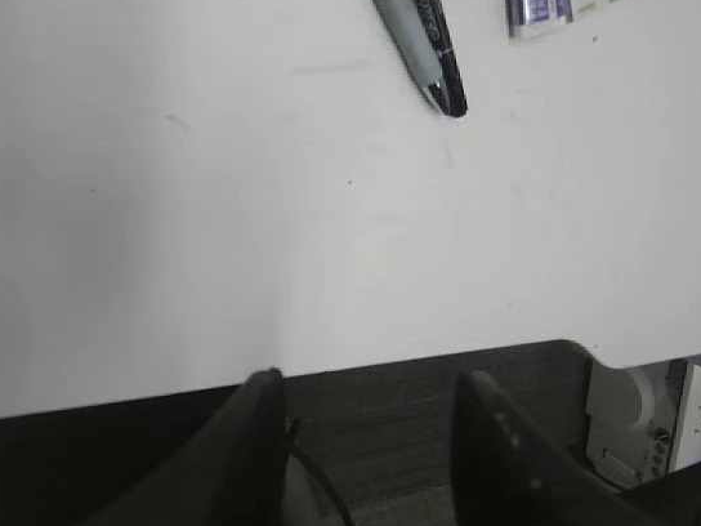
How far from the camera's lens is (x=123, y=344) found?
21.4 cm

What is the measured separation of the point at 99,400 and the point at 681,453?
3.306ft

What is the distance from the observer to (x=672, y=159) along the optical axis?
0.35 meters

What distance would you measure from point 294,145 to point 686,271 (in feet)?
0.91

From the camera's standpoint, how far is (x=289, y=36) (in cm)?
21.4

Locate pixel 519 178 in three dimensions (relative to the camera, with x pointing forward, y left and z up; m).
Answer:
(0.290, -0.078, 0.039)

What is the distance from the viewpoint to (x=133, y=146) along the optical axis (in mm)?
198

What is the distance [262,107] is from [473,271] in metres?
0.13

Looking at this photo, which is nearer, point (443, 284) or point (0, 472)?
point (0, 472)

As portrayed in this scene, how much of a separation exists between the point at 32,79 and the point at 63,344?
0.267 ft

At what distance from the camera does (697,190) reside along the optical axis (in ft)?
1.21

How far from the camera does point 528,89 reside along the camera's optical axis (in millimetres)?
278

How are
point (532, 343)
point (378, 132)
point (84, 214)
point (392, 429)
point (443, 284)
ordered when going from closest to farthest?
1. point (84, 214)
2. point (378, 132)
3. point (443, 284)
4. point (532, 343)
5. point (392, 429)

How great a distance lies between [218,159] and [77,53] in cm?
5.2

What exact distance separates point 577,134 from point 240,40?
17.4cm

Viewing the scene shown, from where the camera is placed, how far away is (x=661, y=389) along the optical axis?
1.01m

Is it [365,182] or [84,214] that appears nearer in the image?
[84,214]

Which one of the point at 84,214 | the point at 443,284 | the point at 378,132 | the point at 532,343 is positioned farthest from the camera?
the point at 532,343

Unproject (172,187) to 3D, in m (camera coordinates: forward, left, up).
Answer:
(0.207, 0.058, 0.025)

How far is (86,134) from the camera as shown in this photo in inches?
7.47

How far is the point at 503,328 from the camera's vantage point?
31.2cm

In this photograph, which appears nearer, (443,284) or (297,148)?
(297,148)

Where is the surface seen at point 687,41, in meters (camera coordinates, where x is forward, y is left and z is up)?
(0.327, -0.174, 0.114)
